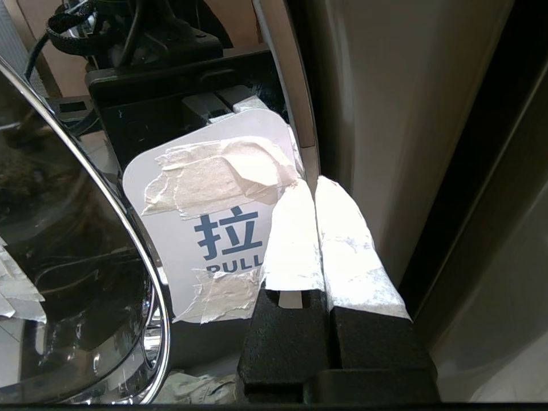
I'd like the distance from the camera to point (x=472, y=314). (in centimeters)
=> 23.1
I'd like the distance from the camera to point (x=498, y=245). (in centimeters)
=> 18.7
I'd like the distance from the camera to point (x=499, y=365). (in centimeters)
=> 26.3
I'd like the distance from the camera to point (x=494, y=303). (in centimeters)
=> 22.0
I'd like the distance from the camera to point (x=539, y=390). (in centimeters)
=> 27.4
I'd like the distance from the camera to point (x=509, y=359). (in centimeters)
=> 25.5
